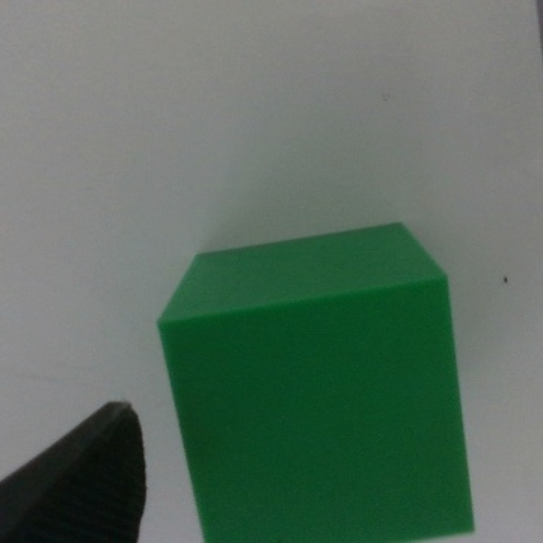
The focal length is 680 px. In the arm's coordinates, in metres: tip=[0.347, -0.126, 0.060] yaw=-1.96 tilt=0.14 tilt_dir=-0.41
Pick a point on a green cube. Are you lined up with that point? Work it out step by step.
Green cube: pixel (314, 383)
Going straight down, the gripper lands at: (352, 444)
Error right in the image ≈ -0.007 m
Error up in the image ≈ 0.011 m
Image right, in the arm's axes = (cos(yaw), sin(yaw)) = (cos(-1.96), sin(-1.96)) = (-0.379, -0.925)
Image up, in the arm's axes = (-sin(yaw), cos(yaw)) = (0.925, -0.379)
Move = error right * image right + error up * image up = -0.007 * (-0.379, -0.925) + 0.011 * (0.925, -0.379) = (0.013, 0.002) m
Goal = tip + move = (0.347, -0.126) + (0.013, 0.002) = (0.360, -0.124) m
Distance to move = sqrt(0.013^2 + 0.002^2) = 0.013 m
Lined up (within 0.02 m)? 0.013 < 0.02, so yes
